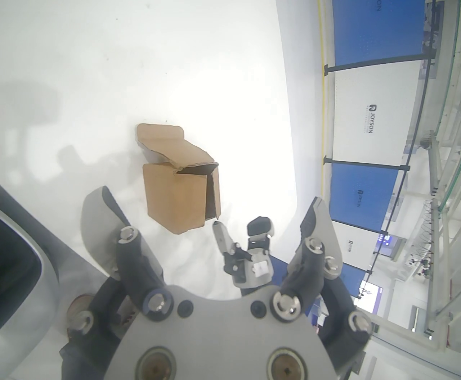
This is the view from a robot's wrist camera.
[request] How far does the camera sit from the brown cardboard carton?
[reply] About 0.210 metres
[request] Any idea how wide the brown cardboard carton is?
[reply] About 0.105 metres
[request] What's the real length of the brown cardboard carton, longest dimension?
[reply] About 0.158 metres
